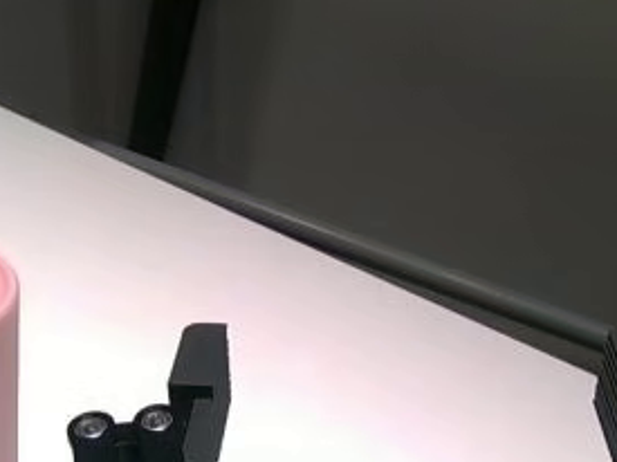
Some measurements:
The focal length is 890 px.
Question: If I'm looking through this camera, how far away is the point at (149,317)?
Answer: about 373 mm

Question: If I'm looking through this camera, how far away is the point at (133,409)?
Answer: about 320 mm

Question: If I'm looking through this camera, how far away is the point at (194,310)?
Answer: about 387 mm

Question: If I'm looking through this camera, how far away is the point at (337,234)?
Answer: about 776 mm

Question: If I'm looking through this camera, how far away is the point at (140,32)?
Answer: about 968 mm

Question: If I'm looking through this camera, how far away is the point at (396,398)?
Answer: about 364 mm

